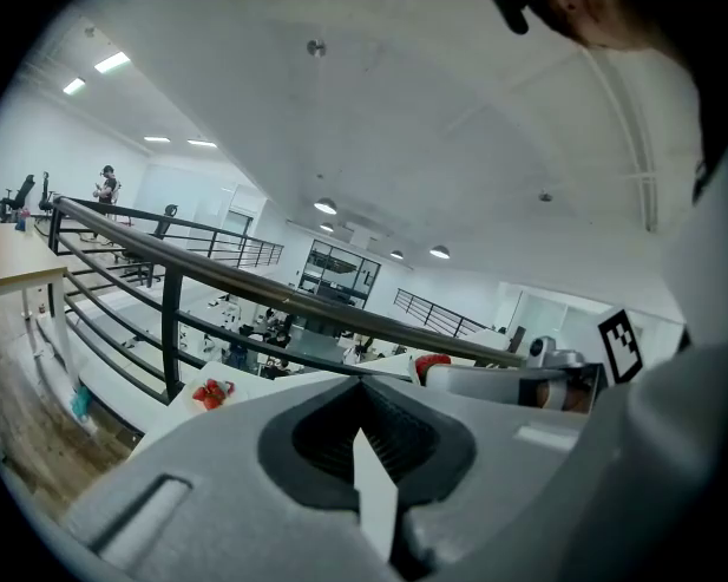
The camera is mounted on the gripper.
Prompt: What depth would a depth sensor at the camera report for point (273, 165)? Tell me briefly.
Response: 3.16 metres from the camera.

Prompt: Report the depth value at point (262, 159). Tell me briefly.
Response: Depth: 2.70 metres.

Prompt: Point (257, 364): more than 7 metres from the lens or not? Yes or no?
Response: no

